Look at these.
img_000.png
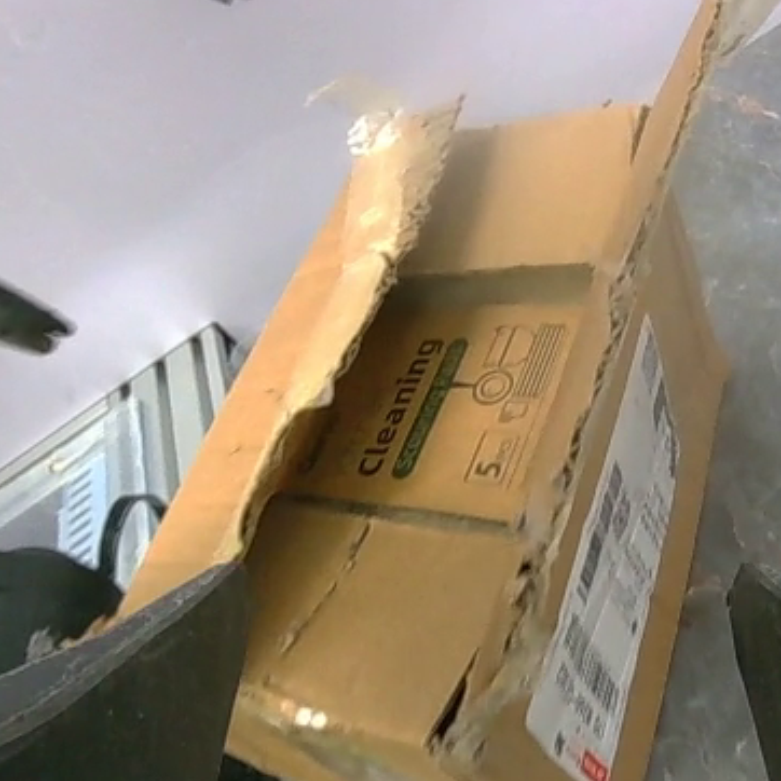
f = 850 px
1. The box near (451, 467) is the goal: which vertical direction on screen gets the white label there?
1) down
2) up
2
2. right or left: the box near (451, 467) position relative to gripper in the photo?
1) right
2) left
2
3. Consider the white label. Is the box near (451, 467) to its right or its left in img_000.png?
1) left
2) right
1
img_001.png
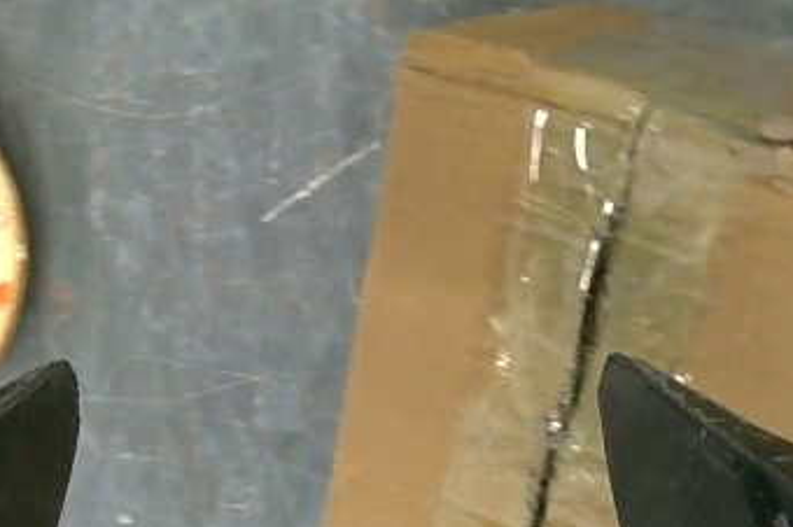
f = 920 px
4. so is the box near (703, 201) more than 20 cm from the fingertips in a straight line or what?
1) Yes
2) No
2
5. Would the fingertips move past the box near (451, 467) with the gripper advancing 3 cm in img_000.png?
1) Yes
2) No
2
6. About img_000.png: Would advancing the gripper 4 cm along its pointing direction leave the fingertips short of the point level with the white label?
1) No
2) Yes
1
